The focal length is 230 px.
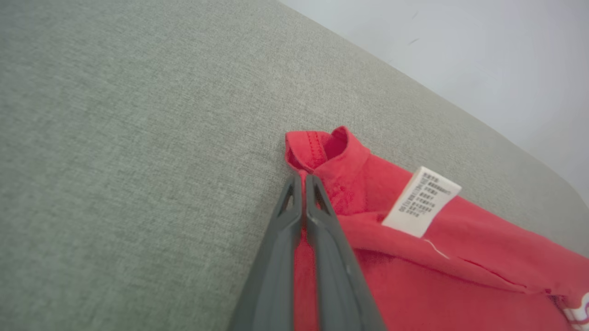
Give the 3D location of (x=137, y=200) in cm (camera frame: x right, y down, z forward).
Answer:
(-7.1, 1.2, 9.9)

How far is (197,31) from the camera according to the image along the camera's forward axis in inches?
6.46

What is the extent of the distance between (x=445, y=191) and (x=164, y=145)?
14.3cm

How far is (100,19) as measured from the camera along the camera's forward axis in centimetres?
13.6

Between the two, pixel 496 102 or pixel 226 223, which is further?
pixel 496 102

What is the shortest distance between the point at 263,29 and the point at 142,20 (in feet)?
0.32

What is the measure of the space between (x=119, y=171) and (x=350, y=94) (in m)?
0.18

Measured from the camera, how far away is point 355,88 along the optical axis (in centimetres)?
21.3

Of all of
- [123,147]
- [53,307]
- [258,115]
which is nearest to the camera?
[53,307]

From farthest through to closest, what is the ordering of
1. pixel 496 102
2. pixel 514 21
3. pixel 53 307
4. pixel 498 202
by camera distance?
pixel 496 102 → pixel 514 21 → pixel 498 202 → pixel 53 307

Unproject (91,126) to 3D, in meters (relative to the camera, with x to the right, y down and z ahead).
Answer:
(-0.100, -0.024, 0.105)

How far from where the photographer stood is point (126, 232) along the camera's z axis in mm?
93

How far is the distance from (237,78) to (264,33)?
0.08 m

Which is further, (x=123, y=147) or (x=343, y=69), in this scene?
(x=343, y=69)

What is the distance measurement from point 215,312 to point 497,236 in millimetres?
194

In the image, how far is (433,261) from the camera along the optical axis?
0.13m

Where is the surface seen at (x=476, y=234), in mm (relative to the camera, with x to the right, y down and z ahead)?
(129, 43, 154)

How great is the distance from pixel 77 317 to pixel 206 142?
0.299 feet

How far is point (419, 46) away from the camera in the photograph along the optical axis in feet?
1.47

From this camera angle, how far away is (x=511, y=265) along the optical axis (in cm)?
15.6

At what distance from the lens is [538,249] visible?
164mm

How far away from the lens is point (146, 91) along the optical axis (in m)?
0.12

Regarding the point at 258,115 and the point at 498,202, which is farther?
the point at 498,202
